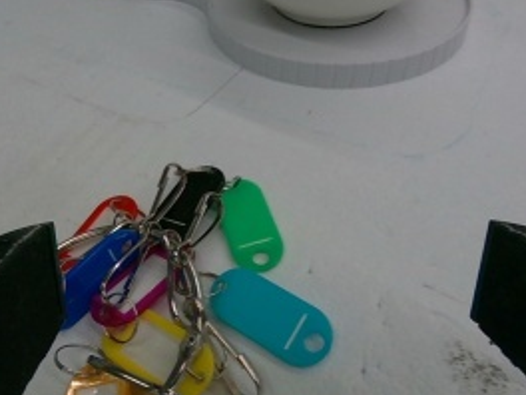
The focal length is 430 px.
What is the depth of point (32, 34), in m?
0.310
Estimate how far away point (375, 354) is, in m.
0.148
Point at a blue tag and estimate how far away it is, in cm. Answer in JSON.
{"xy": [258, 308], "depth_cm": 15.5}
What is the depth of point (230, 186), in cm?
19.1
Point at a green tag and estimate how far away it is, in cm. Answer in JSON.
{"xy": [252, 234], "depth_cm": 17.8}
